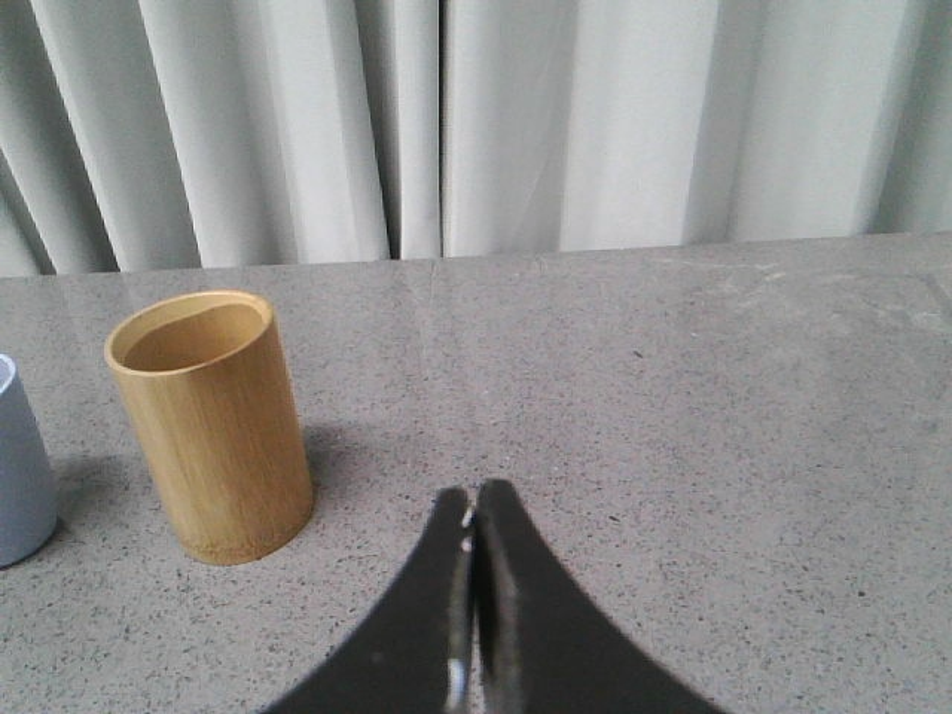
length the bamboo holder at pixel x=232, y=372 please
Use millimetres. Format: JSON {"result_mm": 147}
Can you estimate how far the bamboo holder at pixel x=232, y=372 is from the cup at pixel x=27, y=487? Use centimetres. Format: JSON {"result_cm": 15.4}
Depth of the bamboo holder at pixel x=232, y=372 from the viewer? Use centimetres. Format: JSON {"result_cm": 34.7}
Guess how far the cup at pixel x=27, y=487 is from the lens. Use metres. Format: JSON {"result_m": 0.401}
